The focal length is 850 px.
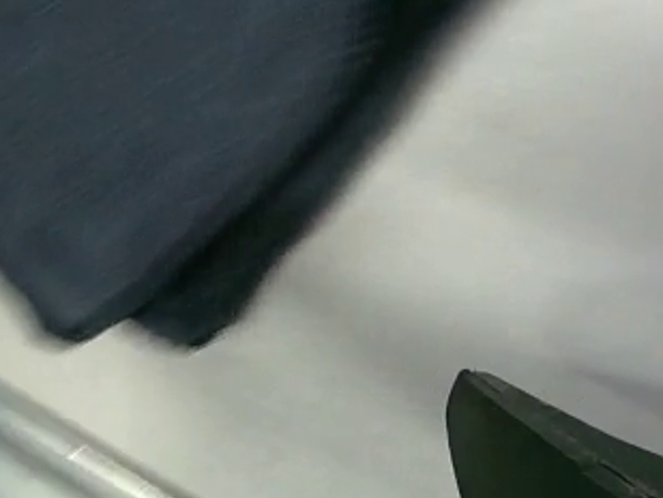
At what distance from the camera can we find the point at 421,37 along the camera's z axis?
0.553 feet

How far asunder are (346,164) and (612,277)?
0.056 metres

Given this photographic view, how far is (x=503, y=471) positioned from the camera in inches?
4.93

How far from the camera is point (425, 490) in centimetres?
19.6

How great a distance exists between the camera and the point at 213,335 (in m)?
0.203

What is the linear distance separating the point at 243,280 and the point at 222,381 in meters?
0.029

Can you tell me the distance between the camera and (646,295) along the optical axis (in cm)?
16.9

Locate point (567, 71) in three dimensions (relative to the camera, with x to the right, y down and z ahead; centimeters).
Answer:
(4.2, -3.2, 16.4)

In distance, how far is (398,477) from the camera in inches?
7.77

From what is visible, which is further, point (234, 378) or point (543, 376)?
point (234, 378)

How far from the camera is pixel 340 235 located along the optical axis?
187 millimetres

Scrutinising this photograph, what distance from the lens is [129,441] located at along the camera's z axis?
22.4 centimetres

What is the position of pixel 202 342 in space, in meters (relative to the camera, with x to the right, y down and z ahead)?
(-0.032, 0.023, 0.204)

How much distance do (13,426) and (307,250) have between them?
0.113 m

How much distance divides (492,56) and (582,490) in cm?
9.3

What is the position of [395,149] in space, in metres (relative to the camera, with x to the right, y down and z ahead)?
(0.012, -0.020, 0.178)

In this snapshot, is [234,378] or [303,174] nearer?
[303,174]

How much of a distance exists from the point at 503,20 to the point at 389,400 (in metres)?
0.084

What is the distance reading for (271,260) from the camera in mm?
194

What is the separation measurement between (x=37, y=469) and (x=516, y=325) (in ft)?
0.480
